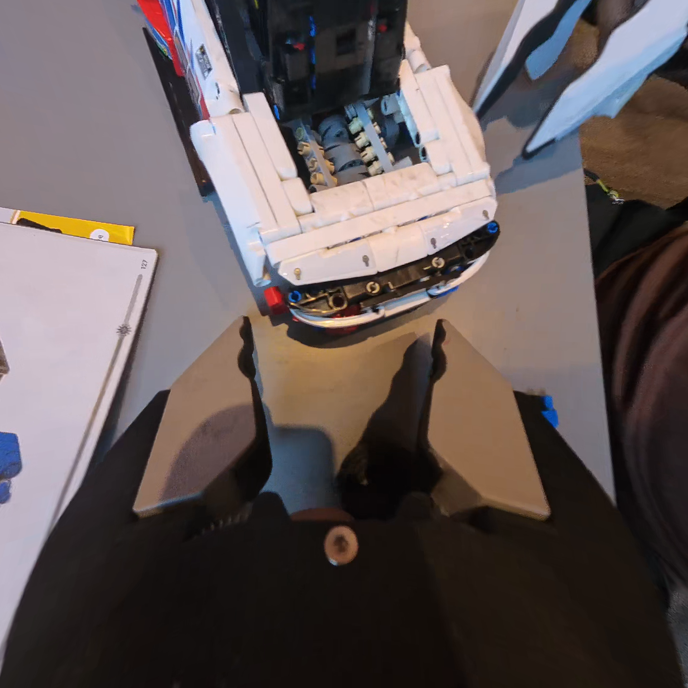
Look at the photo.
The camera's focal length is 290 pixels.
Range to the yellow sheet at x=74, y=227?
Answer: Close to 14.4 cm.
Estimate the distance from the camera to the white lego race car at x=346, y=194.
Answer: I'd estimate 11.8 cm.
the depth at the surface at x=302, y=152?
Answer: Looks like 13.0 cm.
